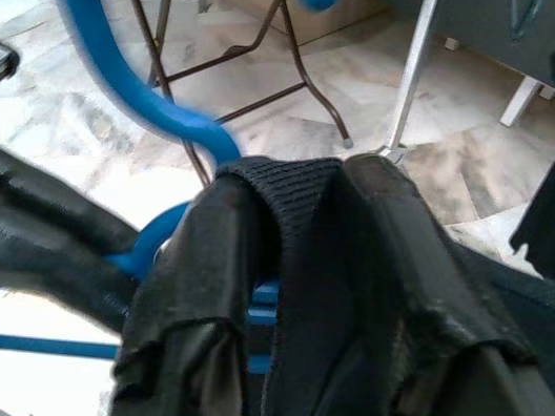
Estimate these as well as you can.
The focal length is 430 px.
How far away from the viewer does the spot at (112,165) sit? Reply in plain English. About 118.1 cm from the camera.
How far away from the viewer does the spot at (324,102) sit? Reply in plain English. Close to 122.6 cm.
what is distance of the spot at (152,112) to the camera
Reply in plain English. Looks like 8.9 cm.
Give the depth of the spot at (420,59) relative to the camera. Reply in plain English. Roughly 74.6 cm.
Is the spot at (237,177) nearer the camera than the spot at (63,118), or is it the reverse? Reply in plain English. That's the spot at (237,177).
